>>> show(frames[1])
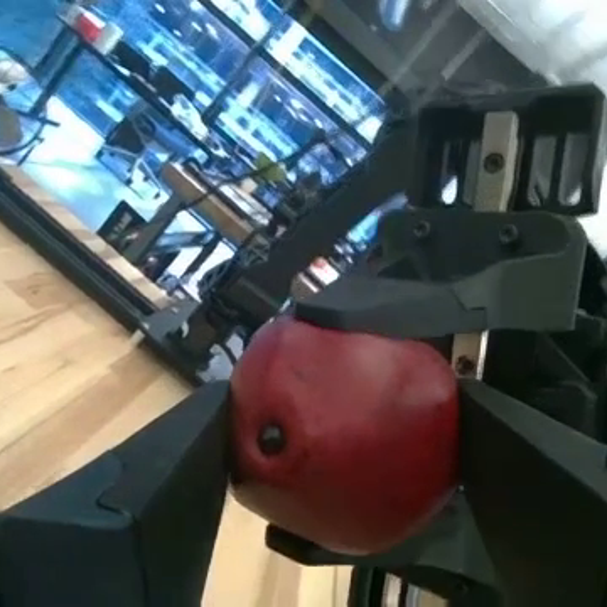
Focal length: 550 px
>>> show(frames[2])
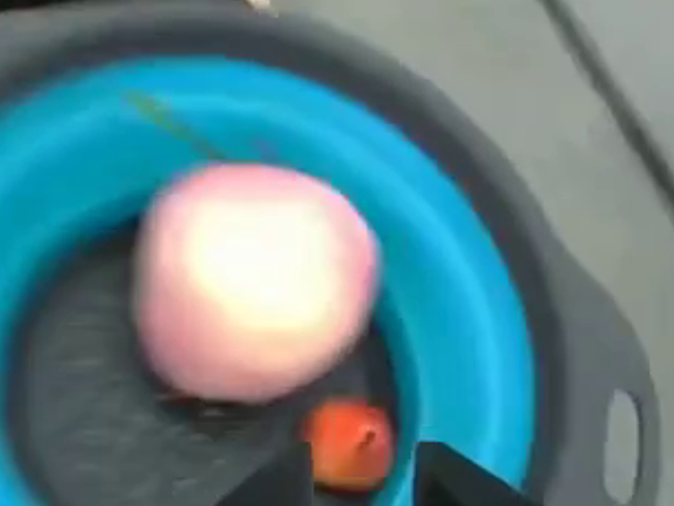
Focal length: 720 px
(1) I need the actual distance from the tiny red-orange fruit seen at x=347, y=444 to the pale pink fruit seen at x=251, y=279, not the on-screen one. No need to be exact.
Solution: My estimate is 6 centimetres.
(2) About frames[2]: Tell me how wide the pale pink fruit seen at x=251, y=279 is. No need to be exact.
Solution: Something like 7 centimetres.
